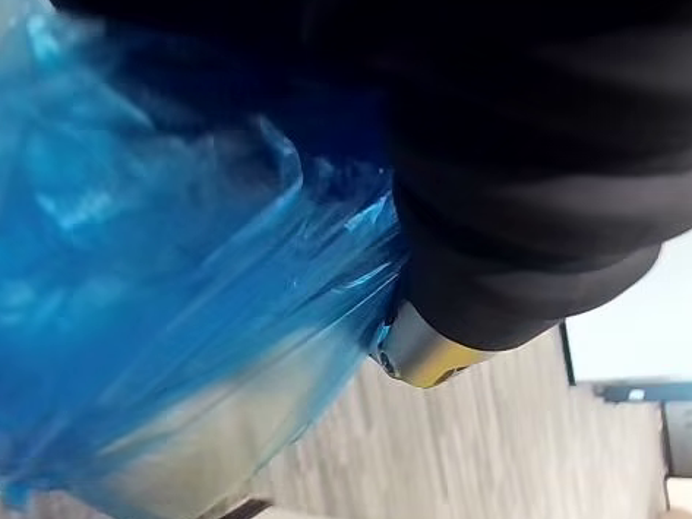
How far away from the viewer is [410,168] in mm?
82

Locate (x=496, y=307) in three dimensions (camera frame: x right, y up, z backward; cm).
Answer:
(3.0, -1.0, -8.7)

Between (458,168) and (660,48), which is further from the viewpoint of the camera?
(458,168)

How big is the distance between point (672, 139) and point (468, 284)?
0.040 metres

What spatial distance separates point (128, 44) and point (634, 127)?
0.102 meters

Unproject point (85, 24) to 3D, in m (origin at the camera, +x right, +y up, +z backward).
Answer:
(-0.057, 0.051, -0.106)

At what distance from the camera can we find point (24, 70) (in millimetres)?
106

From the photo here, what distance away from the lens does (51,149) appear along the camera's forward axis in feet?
0.357

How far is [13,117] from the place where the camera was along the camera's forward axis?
10.8 centimetres

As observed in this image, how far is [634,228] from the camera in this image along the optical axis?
7.1 cm

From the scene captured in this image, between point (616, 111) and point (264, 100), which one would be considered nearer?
point (616, 111)

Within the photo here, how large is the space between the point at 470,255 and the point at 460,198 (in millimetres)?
13

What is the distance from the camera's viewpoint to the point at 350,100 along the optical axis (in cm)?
10.4

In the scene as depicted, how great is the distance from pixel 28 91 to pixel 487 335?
11.5 centimetres

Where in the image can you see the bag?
(106,294)

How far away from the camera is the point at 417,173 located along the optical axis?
8.1 centimetres

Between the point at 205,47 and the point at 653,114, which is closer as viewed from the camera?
the point at 653,114

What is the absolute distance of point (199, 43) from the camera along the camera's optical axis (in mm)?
104
